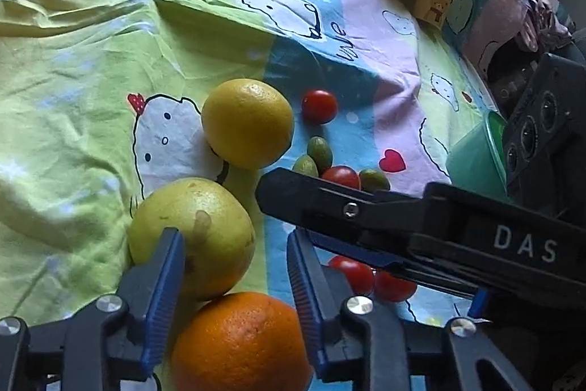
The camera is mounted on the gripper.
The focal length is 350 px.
Query: Please identify which of the green bowl and the bedsheet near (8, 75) is nearest the camera.
Result: the bedsheet
Query: For the lemon near (248, 119), is its width over 20 mm? (Y/N)
Result: Y
Query: In the actual world, the orange near (241, 370) is how far from the bedsheet near (8, 75)?
Result: 205 mm
Query: Who is nearer to the camera, the orange near (241, 370) or the lemon near (248, 119)?
Result: the orange
